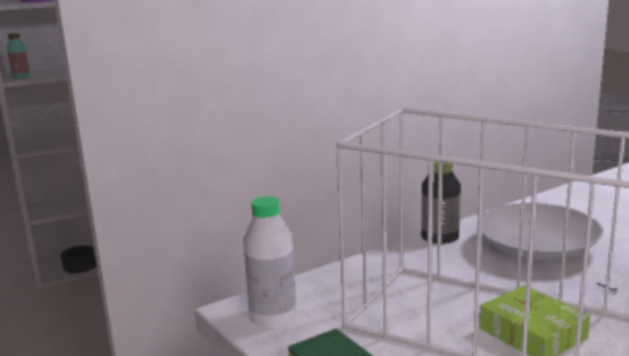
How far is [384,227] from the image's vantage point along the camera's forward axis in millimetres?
744

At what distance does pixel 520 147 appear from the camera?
5.228 feet

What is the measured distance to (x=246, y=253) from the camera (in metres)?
0.807

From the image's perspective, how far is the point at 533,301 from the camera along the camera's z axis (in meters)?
0.787

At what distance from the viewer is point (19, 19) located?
88.49 inches

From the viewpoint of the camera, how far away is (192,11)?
1.113 meters
